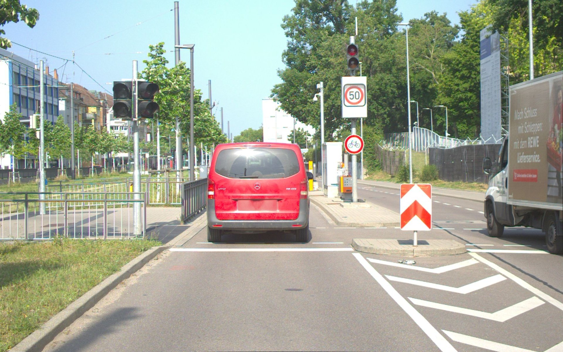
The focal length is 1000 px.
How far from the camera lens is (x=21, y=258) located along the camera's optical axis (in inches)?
593

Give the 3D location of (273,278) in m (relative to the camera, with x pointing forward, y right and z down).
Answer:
(13.06, -0.08, 1.37)

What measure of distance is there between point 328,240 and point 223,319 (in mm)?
9432

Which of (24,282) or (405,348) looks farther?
(24,282)

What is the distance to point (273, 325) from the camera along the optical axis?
9.33 metres

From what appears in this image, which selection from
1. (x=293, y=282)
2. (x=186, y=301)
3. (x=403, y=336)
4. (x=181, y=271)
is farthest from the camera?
(x=181, y=271)

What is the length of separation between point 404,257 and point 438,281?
3271 mm

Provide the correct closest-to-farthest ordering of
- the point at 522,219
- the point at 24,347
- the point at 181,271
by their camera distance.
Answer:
the point at 24,347 < the point at 181,271 < the point at 522,219

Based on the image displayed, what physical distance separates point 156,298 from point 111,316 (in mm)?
1287

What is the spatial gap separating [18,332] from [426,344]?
339 cm

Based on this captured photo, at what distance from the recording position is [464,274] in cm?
1361

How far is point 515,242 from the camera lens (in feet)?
63.2

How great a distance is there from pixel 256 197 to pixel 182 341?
9.04 metres

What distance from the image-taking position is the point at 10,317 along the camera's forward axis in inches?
351

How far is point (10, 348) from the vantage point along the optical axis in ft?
24.5

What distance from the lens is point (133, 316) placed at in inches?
385

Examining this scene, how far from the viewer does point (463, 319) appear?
9.66m

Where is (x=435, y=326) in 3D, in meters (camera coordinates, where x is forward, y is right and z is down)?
(9.33, 1.45, 1.42)

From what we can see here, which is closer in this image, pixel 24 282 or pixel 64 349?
pixel 64 349

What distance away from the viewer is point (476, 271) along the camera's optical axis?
45.9 ft

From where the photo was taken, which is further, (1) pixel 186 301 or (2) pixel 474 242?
(2) pixel 474 242

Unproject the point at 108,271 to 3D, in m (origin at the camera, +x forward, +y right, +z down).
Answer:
(12.70, -2.16, 1.25)

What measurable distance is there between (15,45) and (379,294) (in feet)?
22.4
